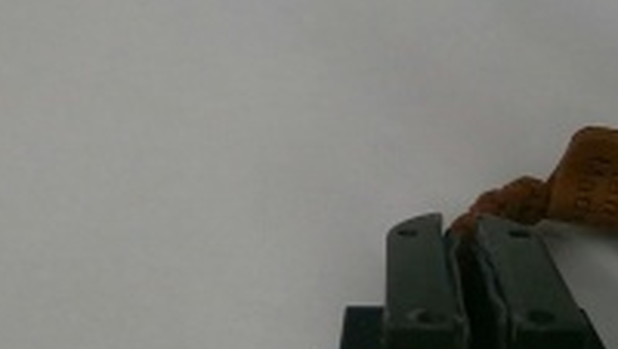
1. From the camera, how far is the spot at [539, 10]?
13.2 centimeters
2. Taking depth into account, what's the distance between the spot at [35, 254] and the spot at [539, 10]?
11.2 centimeters
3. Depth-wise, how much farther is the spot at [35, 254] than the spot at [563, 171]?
5.1 centimeters
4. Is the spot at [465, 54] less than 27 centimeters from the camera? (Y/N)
Y
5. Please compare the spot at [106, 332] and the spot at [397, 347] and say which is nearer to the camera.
The spot at [397, 347]
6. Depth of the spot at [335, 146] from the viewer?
13.2 centimeters
